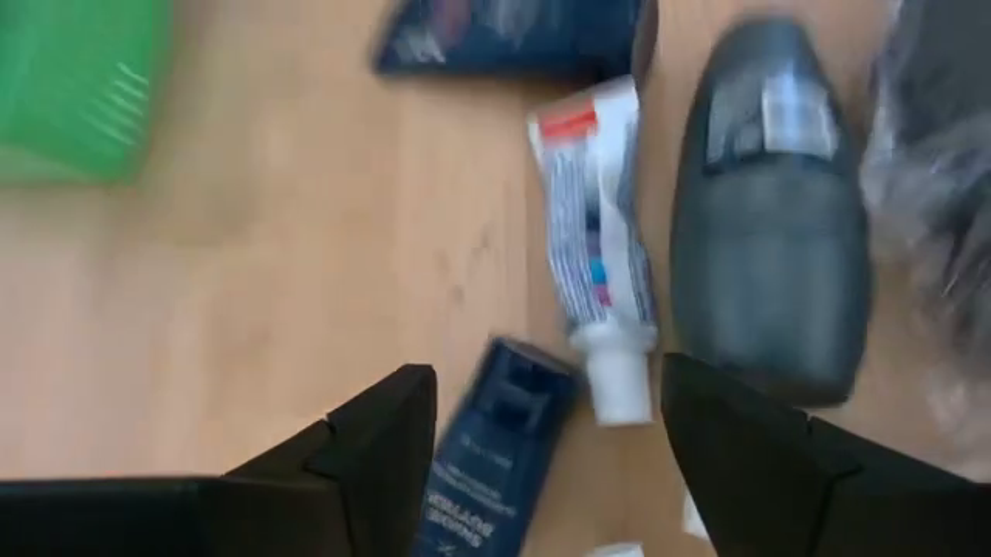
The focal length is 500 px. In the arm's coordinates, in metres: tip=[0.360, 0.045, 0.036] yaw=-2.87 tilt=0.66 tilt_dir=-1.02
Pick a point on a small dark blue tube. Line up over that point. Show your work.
Small dark blue tube: at (496, 449)
Spot straight below the gripper: (560, 383)
Gap right in the picture ≈ -0.018 m
Gap up in the picture ≈ -0.018 m
Picture right, in the arm's axes = (cos(yaw), sin(yaw)) = (cos(-2.87), sin(-2.87)) = (-0.963, -0.268)
Picture up, in the arm's axes = (-sin(yaw), cos(yaw)) = (0.268, -0.963)
Move = gap right * picture right + gap up * picture up = -0.018 * (-0.963, -0.268) + (-0.018) * (0.268, -0.963) = (0.013, 0.022) m
Goal = tip + move = (0.360, 0.045) + (0.013, 0.022) = (0.373, 0.067) m
Length of the move = sqrt(0.013^2 + 0.022^2) = 0.026 m
Already lined up (within 0.02 m)? 0.026 >= 0.02, so no
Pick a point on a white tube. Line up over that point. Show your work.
White tube: at (596, 246)
Spot straight below the gripper: (560, 383)
Gap right in the picture ≈ 0.012 m
Gap up in the picture ≈ 0.032 m
Picture right, in the arm's axes = (cos(yaw), sin(yaw)) = (cos(-2.87), sin(-2.87)) = (-0.963, -0.268)
Picture up, in the arm's axes = (-sin(yaw), cos(yaw)) = (0.268, -0.963)
Move = gap right * picture right + gap up * picture up = 0.012 * (-0.963, -0.268) + 0.032 * (0.268, -0.963) = (-0.003, -0.034) m
Goal = tip + move = (0.360, 0.045) + (-0.003, -0.034) = (0.357, 0.011) m
Length of the move = sqrt((-0.003)^2 + (-0.034)^2) = 0.034 m
Already lined up (within 0.02 m)? 0.034 >= 0.02, so no
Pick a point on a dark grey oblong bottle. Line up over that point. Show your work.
Dark grey oblong bottle: at (768, 232)
Spot straight below the gripper: (560, 383)
Gap right in the picture ≈ 0.048 m
Gap up in the picture ≈ 0.028 m
Picture right, in the arm's axes = (cos(yaw), sin(yaw)) = (cos(-2.87), sin(-2.87)) = (-0.963, -0.268)
Picture up, in the arm's axes = (-sin(yaw), cos(yaw)) = (0.268, -0.963)
Move = gap right * picture right + gap up * picture up = 0.048 * (-0.963, -0.268) + 0.028 * (0.268, -0.963) = (-0.039, -0.040) m
Goal = tip + move = (0.360, 0.045) + (-0.039, -0.040) = (0.321, 0.005) m
Length of the move = sqrt((-0.039)^2 + (-0.040)^2) = 0.056 m
Already lined up (within 0.02 m)? 0.056 >= 0.02, so no
